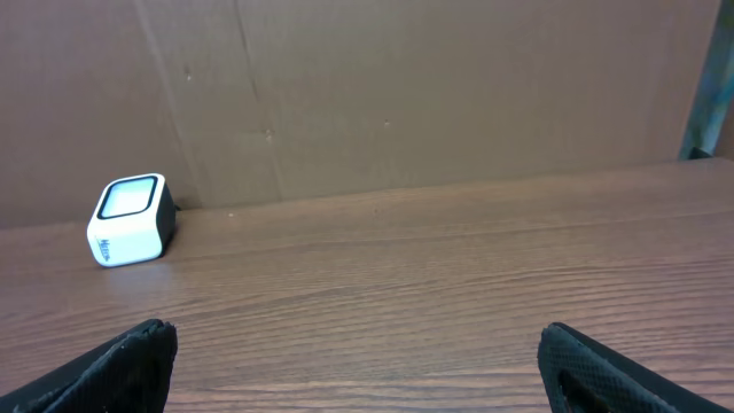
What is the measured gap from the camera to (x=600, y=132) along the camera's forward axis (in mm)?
611

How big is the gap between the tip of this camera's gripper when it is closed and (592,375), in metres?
0.051

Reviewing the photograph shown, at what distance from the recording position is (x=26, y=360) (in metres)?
0.367

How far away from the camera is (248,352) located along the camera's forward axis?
34.3 cm

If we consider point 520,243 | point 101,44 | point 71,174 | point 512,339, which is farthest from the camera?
point 71,174

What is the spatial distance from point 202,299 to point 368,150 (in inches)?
13.44

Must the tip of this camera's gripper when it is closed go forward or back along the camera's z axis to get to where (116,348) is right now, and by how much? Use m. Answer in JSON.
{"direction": "back", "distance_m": 0.020}

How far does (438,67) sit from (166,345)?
0.558 metres

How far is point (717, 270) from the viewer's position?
1.216ft

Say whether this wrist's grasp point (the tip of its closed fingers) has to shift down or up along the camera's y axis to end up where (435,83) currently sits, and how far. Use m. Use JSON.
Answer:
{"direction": "up", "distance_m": 0.224}

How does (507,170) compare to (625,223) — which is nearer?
(625,223)

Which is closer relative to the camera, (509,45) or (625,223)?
(625,223)

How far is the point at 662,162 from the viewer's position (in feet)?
2.043

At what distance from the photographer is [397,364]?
312 millimetres

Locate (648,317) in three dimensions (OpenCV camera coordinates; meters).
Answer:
(0.252, 0.099, 0.325)

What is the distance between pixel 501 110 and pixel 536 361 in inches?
16.32

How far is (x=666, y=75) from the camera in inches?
22.55

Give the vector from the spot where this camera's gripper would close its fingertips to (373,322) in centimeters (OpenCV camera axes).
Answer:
(0.9, 7.9, 26.5)

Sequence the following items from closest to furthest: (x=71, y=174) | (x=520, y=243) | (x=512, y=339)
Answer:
(x=512, y=339)
(x=520, y=243)
(x=71, y=174)

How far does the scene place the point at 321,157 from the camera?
2.060 feet

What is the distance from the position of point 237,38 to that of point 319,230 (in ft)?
1.008

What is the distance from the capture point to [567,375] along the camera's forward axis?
8.3cm

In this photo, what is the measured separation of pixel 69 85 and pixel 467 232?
0.644m

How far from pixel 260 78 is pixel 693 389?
1.958 ft

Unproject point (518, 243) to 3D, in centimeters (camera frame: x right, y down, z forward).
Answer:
(18.9, 4.7, 45.2)

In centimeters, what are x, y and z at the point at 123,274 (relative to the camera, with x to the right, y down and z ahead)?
(-32.2, 9.3, 49.4)

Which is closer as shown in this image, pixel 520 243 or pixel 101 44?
pixel 520 243
